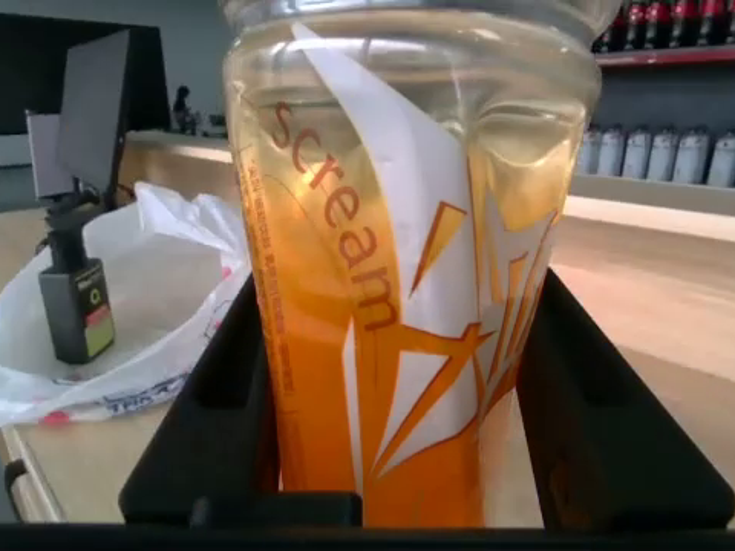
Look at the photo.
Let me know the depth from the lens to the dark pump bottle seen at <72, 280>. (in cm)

47.6 centimetres

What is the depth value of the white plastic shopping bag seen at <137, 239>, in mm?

587 millimetres

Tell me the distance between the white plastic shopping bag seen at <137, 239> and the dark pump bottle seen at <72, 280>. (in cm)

12.1 centimetres

